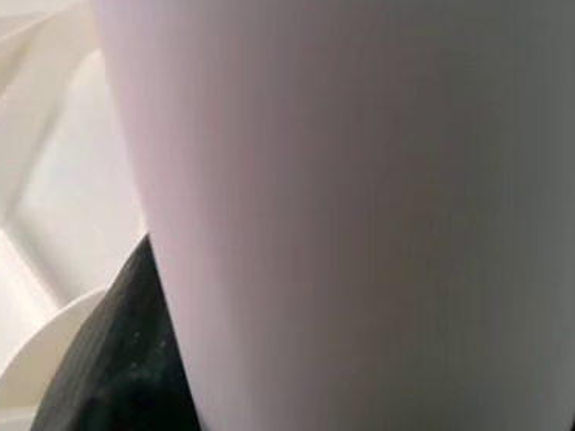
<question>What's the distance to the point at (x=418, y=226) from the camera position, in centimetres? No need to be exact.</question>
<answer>About 5cm</answer>
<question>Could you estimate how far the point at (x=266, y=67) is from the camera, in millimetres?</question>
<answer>About 44mm</answer>
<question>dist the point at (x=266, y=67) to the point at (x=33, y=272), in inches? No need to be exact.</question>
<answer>About 7in</answer>
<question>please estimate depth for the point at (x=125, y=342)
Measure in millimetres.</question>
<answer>About 62mm</answer>
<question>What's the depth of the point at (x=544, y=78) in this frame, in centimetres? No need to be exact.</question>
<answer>About 4cm</answer>
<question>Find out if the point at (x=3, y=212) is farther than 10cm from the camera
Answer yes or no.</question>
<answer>Yes</answer>
